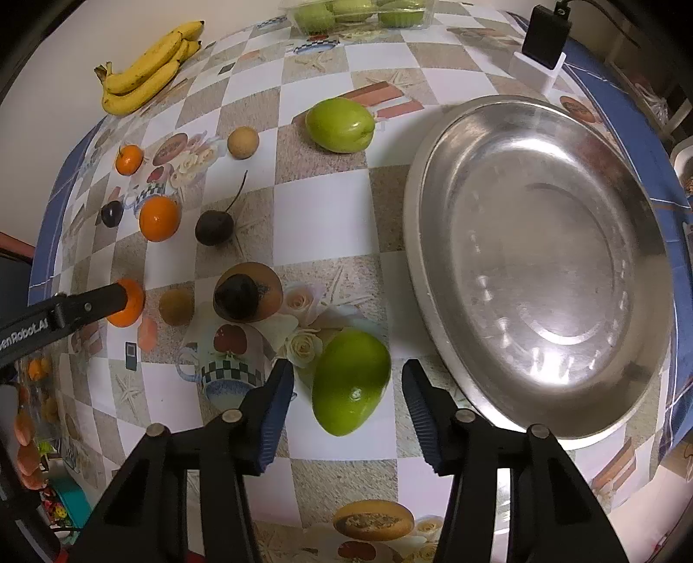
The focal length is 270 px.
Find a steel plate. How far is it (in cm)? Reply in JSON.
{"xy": [540, 270], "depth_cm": 13.7}
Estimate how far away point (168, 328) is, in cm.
17.3
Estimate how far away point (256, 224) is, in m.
0.171
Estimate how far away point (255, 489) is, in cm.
14.4
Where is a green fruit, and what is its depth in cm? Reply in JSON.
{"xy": [352, 370], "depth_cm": 11.6}
